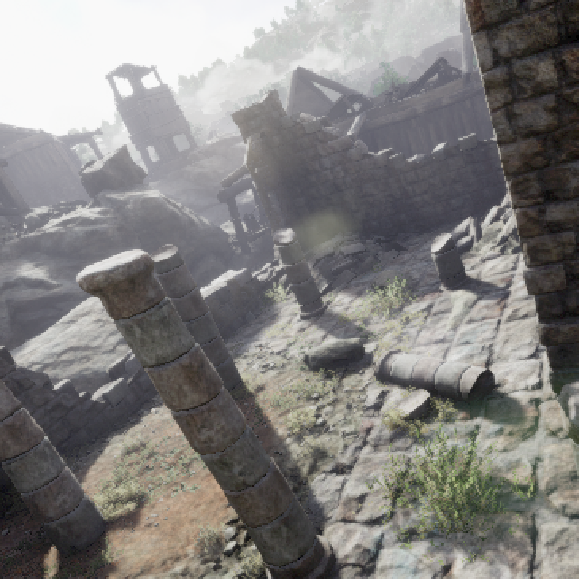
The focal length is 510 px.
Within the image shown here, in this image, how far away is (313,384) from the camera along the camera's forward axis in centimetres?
969

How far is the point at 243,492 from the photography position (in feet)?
16.8

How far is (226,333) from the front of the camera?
14.1 metres

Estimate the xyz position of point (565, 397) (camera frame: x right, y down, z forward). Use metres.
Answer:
(1.92, 0.75, 3.28)

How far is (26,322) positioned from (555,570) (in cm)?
1767

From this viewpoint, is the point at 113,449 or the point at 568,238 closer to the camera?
the point at 568,238

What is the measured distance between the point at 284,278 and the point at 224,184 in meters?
9.47

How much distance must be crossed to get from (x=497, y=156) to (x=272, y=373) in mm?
9206

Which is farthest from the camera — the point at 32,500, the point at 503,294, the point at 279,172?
the point at 279,172

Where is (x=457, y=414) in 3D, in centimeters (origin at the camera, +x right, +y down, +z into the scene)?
(245, 180, 705)

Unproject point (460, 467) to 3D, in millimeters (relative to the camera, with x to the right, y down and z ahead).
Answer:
(2017, 2069, 5702)

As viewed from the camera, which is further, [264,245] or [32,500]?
[264,245]

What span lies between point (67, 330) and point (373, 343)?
912 cm

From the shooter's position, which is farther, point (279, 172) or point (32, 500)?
point (279, 172)

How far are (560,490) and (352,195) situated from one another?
12967 mm

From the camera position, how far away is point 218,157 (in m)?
40.3

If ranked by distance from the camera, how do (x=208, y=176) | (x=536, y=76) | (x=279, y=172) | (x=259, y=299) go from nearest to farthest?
(x=536, y=76), (x=259, y=299), (x=279, y=172), (x=208, y=176)

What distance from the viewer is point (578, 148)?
4543 mm

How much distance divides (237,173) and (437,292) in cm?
1455

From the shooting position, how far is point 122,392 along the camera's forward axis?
37.6ft

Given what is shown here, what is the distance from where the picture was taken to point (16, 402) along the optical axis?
7.11 metres

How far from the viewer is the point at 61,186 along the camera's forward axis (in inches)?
1599

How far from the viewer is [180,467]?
865 cm
